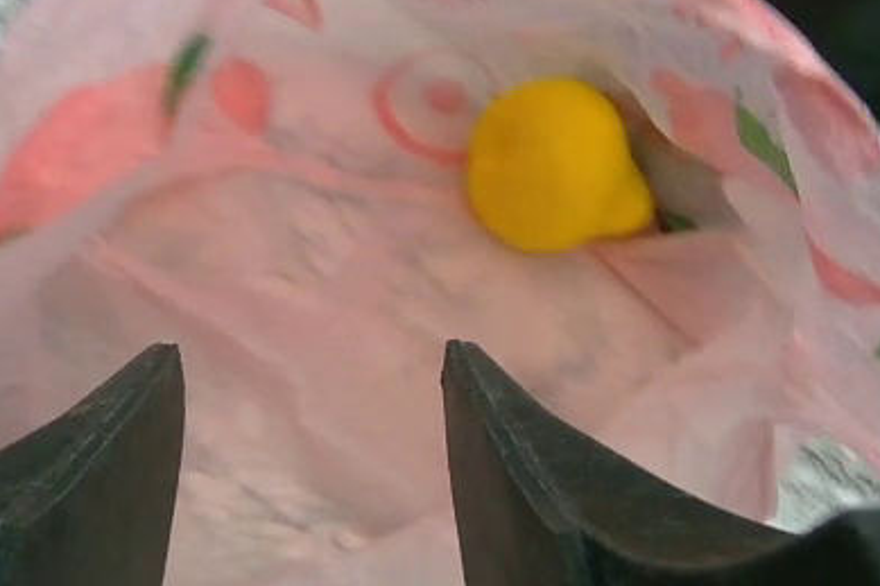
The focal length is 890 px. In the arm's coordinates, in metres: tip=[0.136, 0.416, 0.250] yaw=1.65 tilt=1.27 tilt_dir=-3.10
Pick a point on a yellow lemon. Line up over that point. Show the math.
Yellow lemon: at (555, 182)
Spot straight below the gripper: (260, 516)
Gap right in the picture ≈ 0.118 m
Gap up in the picture ≈ 0.130 m
Picture right, in the arm's axes = (cos(yaw), sin(yaw)) = (cos(1.65), sin(1.65)) = (-0.079, 0.997)
Picture up, in the arm's axes = (-sin(yaw), cos(yaw)) = (-0.997, -0.079)
Move = gap right · picture right + gap up · picture up = 0.118 · (-0.079, 0.997) + 0.130 · (-0.997, -0.079) = (-0.139, 0.107) m
New position = tip + move = (0.136, 0.416) + (-0.139, 0.107) = (-0.003, 0.523) m
Distance to move = √((-0.139)² + 0.107²) = 0.175 m
Lined up before moving (within 0.02 m)? 0.175 ≥ 0.02, so no
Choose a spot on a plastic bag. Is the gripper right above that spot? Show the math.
Plastic bag: at (279, 227)
Spot straight below the gripper: (260, 516)
Gap right in the picture ≈ 0.005 m
Gap up in the picture ≈ 0.127 m
Picture right, in the arm's axes = (cos(yaw), sin(yaw)) = (cos(1.65), sin(1.65)) = (-0.079, 0.997)
Picture up, in the arm's axes = (-sin(yaw), cos(yaw)) = (-0.997, -0.079)
Move = gap right · picture right + gap up · picture up = 0.005 · (-0.079, 0.997) + 0.127 · (-0.997, -0.079) = (-0.127, -0.005) m
New position = tip + move = (0.136, 0.416) + (-0.127, -0.005) = (0.009, 0.411) m
Distance to move = √((-0.127)² + (-0.005)²) = 0.127 m
Lined up (within 0.02 m)? 0.127 ≥ 0.02, so no
